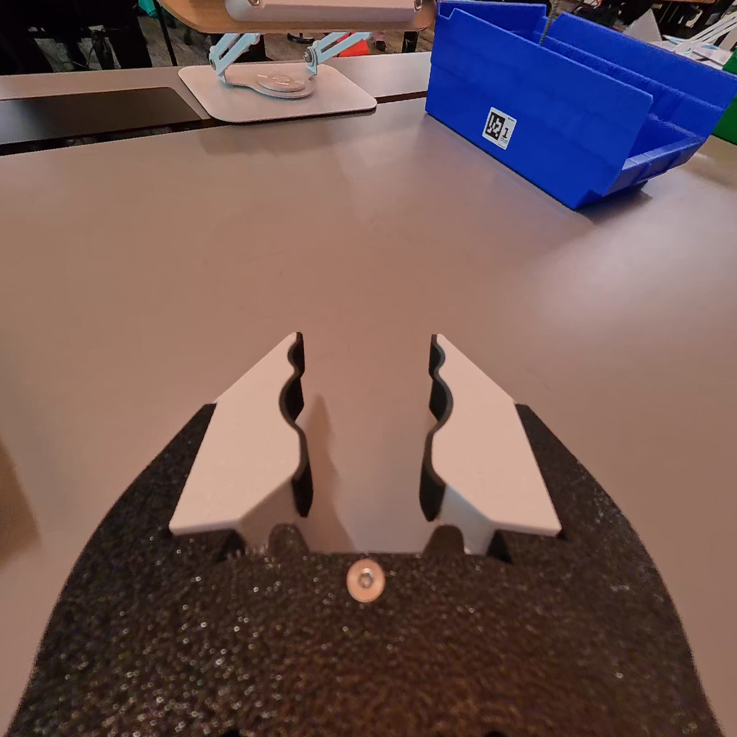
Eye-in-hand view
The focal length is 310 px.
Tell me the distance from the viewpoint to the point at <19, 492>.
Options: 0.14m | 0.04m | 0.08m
0.14m
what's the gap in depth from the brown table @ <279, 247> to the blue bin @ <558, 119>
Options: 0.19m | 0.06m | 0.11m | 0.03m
0.06m
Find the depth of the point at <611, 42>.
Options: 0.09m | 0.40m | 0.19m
0.40m
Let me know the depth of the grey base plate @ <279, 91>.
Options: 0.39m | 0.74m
0.39m
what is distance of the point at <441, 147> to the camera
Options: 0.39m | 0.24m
0.39m
